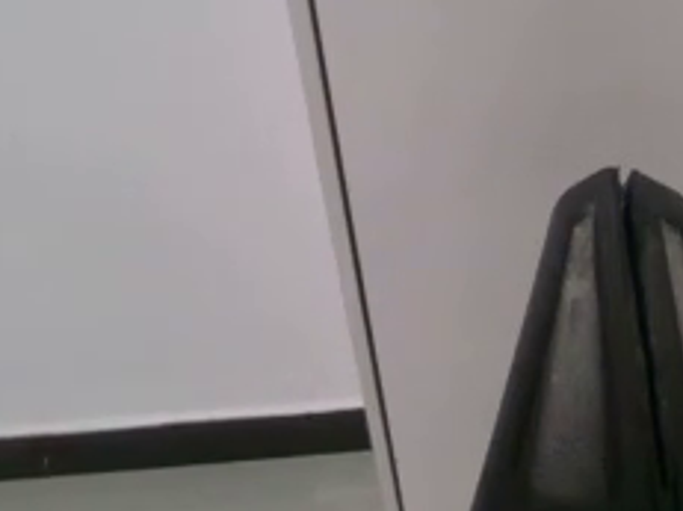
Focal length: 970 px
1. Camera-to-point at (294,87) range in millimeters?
I'd estimate 867 mm.
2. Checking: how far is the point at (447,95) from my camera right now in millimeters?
497 mm or so.
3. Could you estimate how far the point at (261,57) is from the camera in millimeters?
Depth: 851 mm.
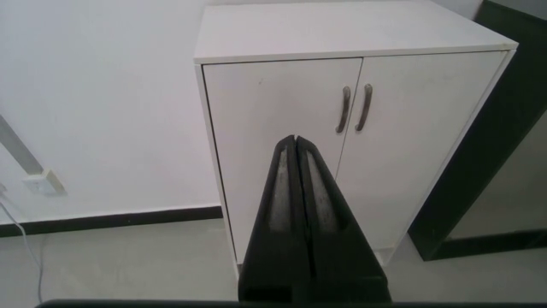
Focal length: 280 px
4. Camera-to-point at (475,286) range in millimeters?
I'd estimate 1047 mm.
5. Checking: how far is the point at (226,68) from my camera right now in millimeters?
433 mm or so.
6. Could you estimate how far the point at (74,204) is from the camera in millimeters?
Depth: 1051 mm.
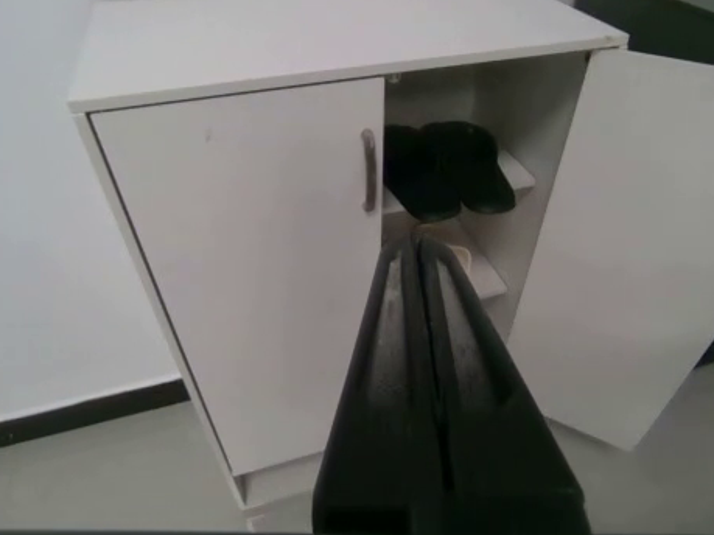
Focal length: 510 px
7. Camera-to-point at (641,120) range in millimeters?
I'd estimate 563 mm.
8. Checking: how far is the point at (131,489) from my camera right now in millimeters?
1030 mm or so.
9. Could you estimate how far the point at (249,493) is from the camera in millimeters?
Depth: 1011 mm.
